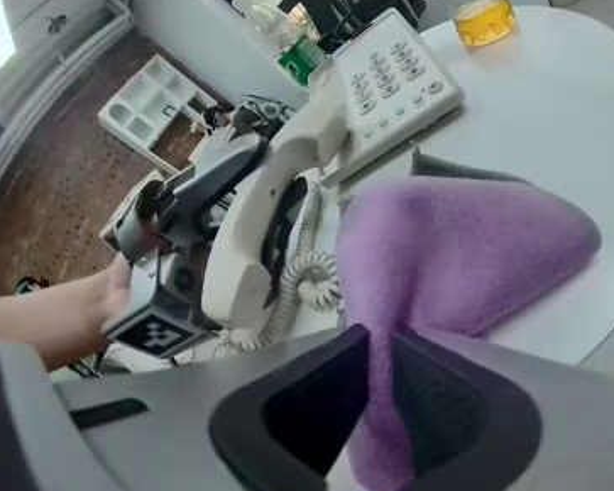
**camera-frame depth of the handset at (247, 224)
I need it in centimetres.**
18.6cm

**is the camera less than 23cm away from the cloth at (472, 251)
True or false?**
True

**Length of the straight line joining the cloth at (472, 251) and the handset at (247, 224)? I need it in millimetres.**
146mm

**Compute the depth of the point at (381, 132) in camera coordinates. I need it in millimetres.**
203mm

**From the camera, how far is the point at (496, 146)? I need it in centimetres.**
13.0cm

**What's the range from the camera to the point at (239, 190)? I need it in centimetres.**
19.2cm

